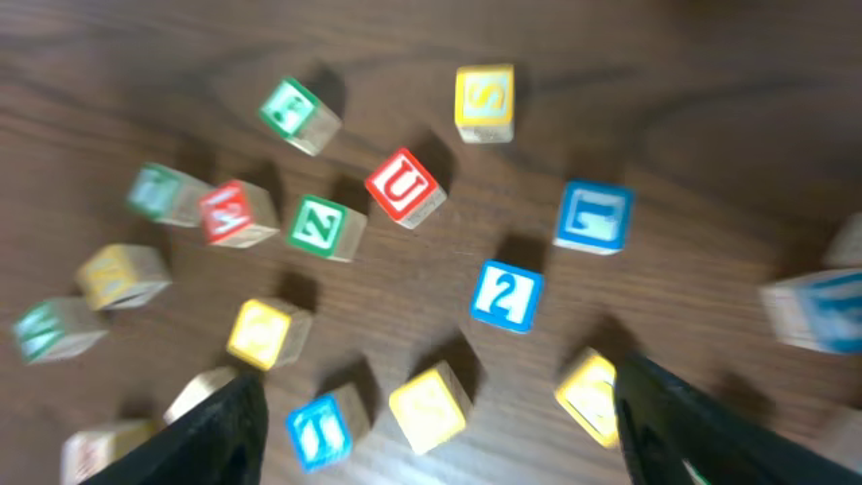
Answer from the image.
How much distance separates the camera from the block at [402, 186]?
About 23.4 centimetres
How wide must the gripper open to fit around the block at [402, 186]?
About 3.7 centimetres
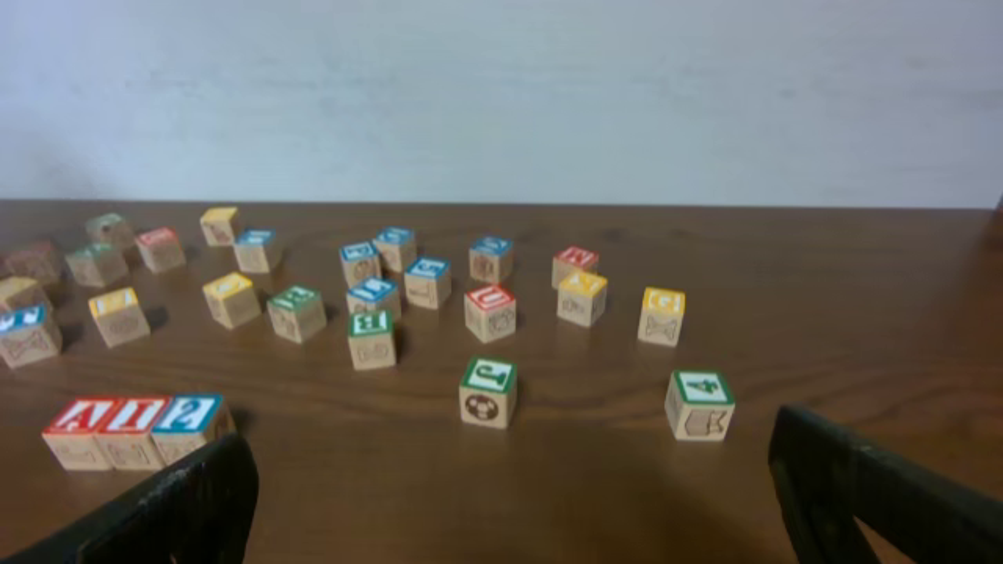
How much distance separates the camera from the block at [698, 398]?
About 29.9 centimetres
